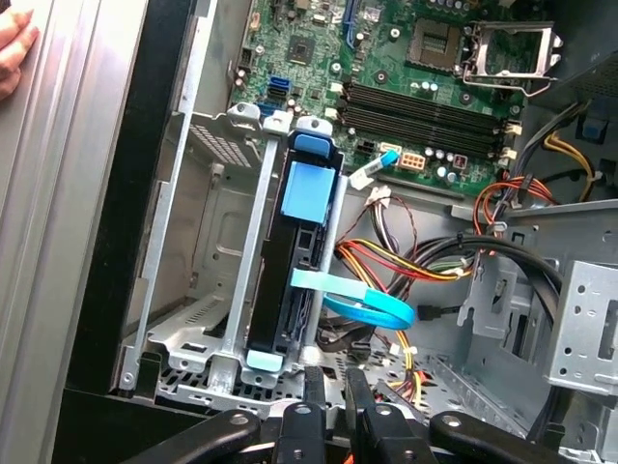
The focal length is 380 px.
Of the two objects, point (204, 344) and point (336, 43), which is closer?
point (204, 344)

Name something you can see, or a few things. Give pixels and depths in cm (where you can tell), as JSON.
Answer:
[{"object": "disk", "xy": [277, 275], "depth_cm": 18.4}, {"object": "glossy flat blue ribbon cable", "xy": [362, 301]}]

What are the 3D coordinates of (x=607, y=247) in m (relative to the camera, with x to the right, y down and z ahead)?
(0.161, 0.006, 0.203)

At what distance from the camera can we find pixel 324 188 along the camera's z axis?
0.595ft

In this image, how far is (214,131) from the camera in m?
0.211

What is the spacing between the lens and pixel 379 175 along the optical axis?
326mm

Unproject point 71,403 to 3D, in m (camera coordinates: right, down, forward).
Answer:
(-0.102, 0.071, 0.162)

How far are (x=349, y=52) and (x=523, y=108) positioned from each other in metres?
0.161

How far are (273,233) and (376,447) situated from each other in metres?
0.111

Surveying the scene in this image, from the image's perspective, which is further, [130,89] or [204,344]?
[204,344]

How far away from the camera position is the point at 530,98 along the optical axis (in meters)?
0.326

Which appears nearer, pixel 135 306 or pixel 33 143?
pixel 135 306

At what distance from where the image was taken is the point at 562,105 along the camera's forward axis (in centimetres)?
32.3

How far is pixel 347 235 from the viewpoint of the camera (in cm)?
33.2

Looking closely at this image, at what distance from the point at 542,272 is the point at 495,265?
0.043m

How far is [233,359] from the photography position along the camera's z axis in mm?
183

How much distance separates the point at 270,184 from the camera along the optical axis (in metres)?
0.185

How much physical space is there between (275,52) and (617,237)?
0.895 feet
